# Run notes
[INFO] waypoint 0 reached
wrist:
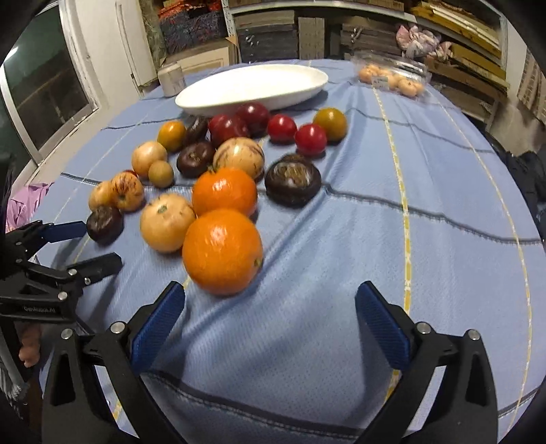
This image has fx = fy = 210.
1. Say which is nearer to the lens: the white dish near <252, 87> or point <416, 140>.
Point <416, 140>.
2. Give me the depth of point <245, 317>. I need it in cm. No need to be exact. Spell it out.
Twelve centimetres.
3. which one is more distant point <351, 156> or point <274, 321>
Point <351, 156>.
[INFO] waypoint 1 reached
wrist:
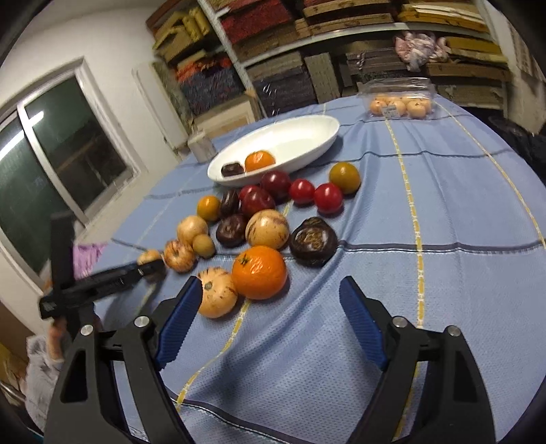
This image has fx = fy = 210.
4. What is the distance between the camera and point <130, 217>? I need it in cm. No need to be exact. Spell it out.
Forty-eight centimetres.
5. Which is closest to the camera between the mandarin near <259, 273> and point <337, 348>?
Point <337, 348>.
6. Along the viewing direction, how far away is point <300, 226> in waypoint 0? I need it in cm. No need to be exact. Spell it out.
Fifteen centimetres.
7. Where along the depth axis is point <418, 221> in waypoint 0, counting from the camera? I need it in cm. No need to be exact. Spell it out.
Fourteen centimetres.
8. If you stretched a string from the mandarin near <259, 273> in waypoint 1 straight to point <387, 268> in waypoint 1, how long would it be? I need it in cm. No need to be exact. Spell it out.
Ten centimetres.
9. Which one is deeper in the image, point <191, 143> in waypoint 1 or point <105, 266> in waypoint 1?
Point <191, 143> in waypoint 1.
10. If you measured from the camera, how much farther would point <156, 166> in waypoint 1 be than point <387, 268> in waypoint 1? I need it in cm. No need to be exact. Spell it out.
One hundred twenty-four centimetres.
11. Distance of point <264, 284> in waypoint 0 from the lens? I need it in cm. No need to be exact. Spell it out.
Thirteen centimetres.
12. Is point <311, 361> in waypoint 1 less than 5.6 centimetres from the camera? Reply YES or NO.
NO.
